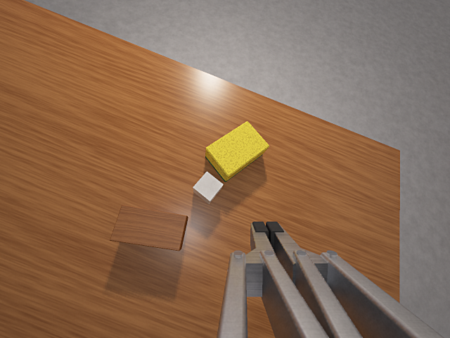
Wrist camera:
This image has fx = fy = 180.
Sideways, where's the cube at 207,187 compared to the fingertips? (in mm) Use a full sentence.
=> Taken left-right from the claw, the cube at 207,187 is located 59mm to the left.
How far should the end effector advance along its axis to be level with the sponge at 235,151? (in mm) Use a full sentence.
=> The fingertips would draw even with the sponge at 235,151 after a forward move of 193mm.
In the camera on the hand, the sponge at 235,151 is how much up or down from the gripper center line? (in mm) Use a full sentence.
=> The TCP, moving up or down in the tool frame to center on the sponge at 235,151, needs to go 63mm up.
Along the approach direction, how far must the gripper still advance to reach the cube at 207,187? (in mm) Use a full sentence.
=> In the pointing direction, the distance still to close between the jaws and the cube at 207,187 is 163mm.
